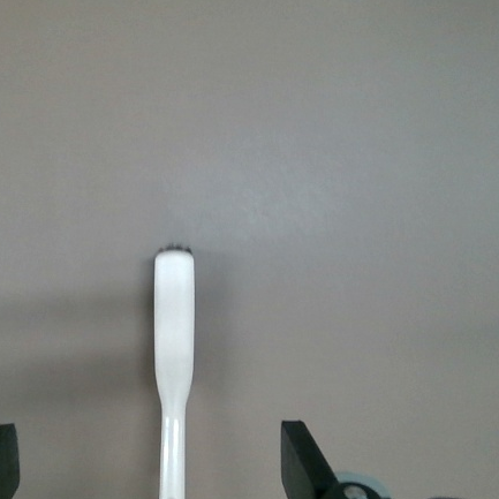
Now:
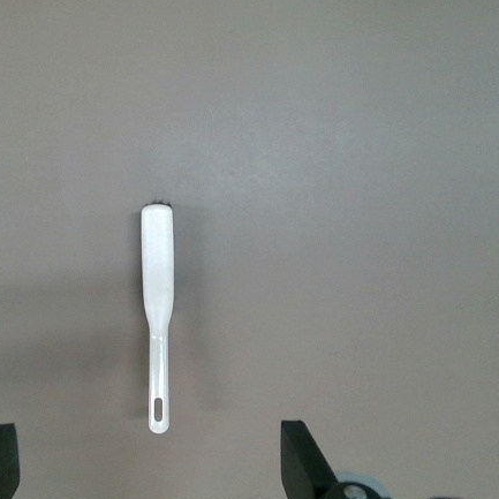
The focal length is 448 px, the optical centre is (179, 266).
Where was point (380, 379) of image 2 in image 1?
[452, 472]
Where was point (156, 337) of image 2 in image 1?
[170, 418]
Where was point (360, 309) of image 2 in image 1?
[425, 382]
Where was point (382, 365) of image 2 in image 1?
[453, 454]
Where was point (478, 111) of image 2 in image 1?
out of view
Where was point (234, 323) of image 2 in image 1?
[267, 397]
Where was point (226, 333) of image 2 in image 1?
[257, 410]
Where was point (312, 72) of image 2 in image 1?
[366, 92]
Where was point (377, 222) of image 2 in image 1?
[446, 275]
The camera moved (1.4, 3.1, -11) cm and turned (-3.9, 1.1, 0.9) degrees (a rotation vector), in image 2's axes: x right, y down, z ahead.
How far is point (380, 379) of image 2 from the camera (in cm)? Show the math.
Match in image 1: (452, 472)
Lens distortion: small
With the camera's turn undone = (452, 472) rotated by (3.9, -1.1, -0.9) degrees = (436, 430)
Disparity in x = 436 - 380 = 56 px
Pixels from centre = 436 - 179 = 257 px
Depth = (focal length * move right - pixels from centre * move ahead) / disparity = (448 * 1.4 - 257 * (-11)) / 56 = (627.2 - (-2827)) / 56 = 3454.2 / 56 = 61.7 cm
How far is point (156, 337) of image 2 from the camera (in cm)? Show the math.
Match in image 1: (170, 418)
Lens distortion: small
With the camera's turn undone = (170, 418) rotated by (3.9, -1.1, -0.9) degrees = (164, 385)
Disparity in y = 385 - 337 = 48 px
Pixels from centre = 385 - 266 = 119 px
Depth = (focal length * move down - pixels from centre * move ahead) / disparity = (448 * 3.1 - 119 * (-11)) / 48 = (1388.8 - (-1309)) / 48 = 2697.8 / 48 = 56.2 cm
